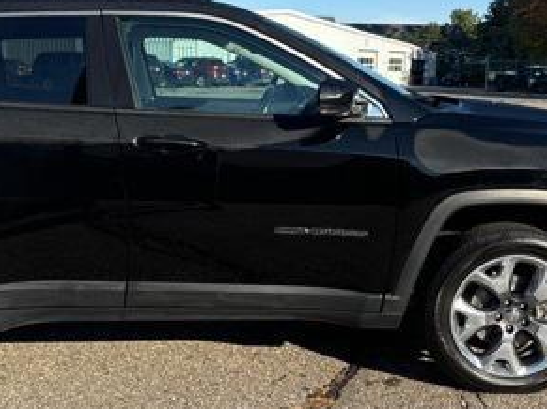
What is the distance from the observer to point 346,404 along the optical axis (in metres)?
4.17

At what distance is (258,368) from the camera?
14.9ft

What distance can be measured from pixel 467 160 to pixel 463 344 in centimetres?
87

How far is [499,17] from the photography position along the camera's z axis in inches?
2904

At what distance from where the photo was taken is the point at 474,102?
16.2 ft

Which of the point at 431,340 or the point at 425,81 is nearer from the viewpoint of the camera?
the point at 431,340

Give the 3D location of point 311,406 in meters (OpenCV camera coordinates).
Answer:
(0.17, 0.93, 4.13)

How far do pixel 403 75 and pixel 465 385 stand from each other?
2468 inches

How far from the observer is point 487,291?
4.28m

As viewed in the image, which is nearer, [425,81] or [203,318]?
[203,318]

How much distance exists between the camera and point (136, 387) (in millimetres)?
4241

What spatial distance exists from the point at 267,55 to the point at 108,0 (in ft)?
2.62

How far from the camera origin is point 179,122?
13.2 ft

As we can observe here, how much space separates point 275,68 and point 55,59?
1.03 m

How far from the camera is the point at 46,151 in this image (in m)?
3.94

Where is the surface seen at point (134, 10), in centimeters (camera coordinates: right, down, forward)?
(-65, -91, 414)

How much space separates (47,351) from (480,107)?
2.58 meters

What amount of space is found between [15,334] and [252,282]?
1590mm

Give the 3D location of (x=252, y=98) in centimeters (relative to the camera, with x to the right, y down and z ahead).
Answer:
(-10, -50, 418)

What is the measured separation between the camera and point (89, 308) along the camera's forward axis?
13.5 feet

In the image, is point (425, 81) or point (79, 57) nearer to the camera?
point (79, 57)
